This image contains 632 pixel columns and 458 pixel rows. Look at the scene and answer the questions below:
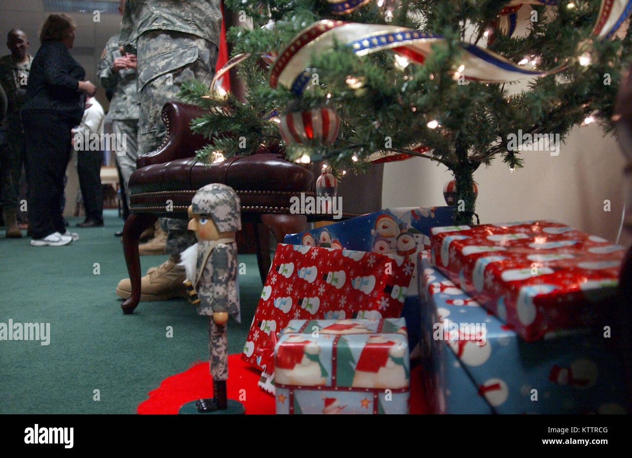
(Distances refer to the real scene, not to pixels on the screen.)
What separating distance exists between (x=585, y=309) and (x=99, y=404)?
2.58 feet

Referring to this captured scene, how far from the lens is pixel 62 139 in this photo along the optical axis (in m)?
3.18

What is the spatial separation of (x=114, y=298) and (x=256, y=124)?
116 centimetres

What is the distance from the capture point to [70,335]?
130cm

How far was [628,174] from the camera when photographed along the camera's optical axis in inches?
17.3

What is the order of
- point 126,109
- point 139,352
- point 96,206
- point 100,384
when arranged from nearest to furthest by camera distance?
1. point 100,384
2. point 139,352
3. point 126,109
4. point 96,206

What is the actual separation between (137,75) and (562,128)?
1.54 metres

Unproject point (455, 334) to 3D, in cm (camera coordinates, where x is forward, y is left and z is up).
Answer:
(58, -17, -13)

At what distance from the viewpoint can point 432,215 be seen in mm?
1147

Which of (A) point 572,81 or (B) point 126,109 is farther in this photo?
(B) point 126,109

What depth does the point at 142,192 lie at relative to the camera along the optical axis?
55.5 inches

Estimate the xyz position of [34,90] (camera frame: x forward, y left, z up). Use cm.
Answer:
(311, 183, 91)

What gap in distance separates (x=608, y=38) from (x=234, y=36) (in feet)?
1.88

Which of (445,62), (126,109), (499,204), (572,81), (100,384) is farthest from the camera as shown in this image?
(126,109)

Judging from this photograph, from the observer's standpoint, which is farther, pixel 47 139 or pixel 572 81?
pixel 47 139

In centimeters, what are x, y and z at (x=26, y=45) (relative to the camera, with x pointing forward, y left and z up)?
(367, 224, 141)

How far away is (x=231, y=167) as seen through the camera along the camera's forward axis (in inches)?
48.8

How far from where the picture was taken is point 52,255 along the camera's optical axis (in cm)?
299

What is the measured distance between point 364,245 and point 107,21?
280 inches

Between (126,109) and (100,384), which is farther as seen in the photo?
(126,109)

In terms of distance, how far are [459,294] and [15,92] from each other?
4.16m

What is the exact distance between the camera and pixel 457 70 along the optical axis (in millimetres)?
626

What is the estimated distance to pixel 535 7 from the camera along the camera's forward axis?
3.28 ft
